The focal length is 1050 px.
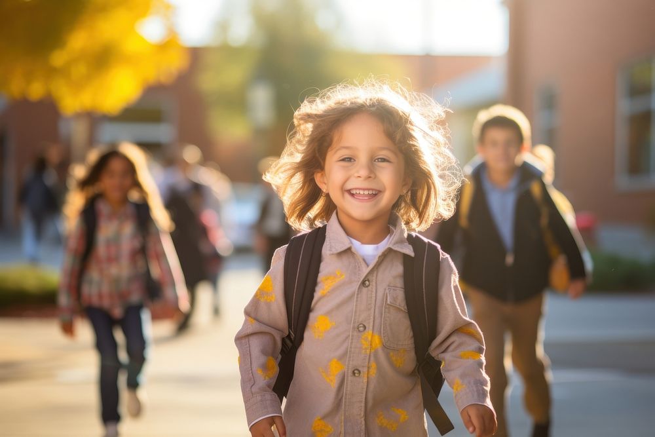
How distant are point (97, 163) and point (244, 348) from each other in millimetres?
3353

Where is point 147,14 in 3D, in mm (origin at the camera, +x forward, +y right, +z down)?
(12164, -2095, -2372)

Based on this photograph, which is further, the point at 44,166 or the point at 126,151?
the point at 44,166

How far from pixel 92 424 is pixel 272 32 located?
33.2 meters

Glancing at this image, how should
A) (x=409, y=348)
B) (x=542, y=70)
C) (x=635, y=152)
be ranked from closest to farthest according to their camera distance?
(x=409, y=348) < (x=635, y=152) < (x=542, y=70)

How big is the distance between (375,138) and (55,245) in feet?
83.1

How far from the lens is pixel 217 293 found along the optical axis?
40.5ft

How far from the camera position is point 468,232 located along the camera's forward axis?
5.71m

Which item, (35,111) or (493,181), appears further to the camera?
(35,111)

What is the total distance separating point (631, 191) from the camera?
55.8 feet

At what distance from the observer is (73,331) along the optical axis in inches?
239

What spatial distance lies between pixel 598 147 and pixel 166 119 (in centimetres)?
2394

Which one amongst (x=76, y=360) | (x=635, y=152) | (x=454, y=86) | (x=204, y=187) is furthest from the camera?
(x=454, y=86)

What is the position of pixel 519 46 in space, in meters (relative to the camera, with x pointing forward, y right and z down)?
(22.09, 4.04, -3.62)

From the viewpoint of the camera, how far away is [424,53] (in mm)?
19719

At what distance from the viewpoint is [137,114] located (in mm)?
39094

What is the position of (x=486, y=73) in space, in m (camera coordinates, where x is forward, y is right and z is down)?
(26.23, 3.99, -3.62)

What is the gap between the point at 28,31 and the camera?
11.1 meters

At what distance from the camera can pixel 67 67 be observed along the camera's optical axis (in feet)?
40.3

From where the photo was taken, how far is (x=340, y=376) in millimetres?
3238

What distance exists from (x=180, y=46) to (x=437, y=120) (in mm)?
9937

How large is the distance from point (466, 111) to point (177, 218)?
20.7 m

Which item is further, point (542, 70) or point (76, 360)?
point (542, 70)
